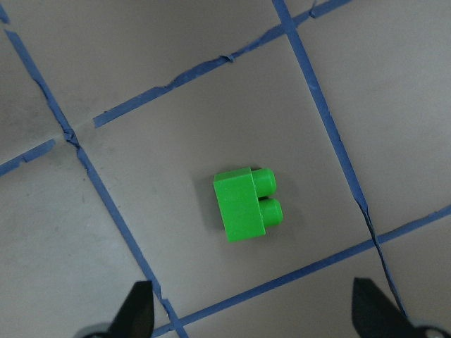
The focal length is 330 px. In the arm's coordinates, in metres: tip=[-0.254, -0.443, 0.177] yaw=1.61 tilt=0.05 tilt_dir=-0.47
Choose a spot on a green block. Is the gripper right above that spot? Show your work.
Green block: at (243, 204)
Spot straight below the gripper: (243, 205)
Gap right in the picture: about 0.000 m
Gap up in the picture: about 0.001 m
Picture right, in the arm's axes = (cos(yaw), sin(yaw)) = (cos(1.61), sin(1.61)) = (-0.039, 0.999)
Picture up, in the arm's axes = (-sin(yaw), cos(yaw)) = (-0.999, -0.039)
Move = gap right * picture right + gap up * picture up = 0.000 * (-0.039, 0.999) + 0.001 * (-0.999, -0.039) = (-0.001, 0.000) m
Target = tip + move = (-0.254, -0.443) + (-0.001, 0.000) = (-0.255, -0.443) m
Length of the move = sqrt((-0.001)^2 + 0.000^2) = 0.001 m
Lined up (within 0.02 m)? 0.001 < 0.02, so yes
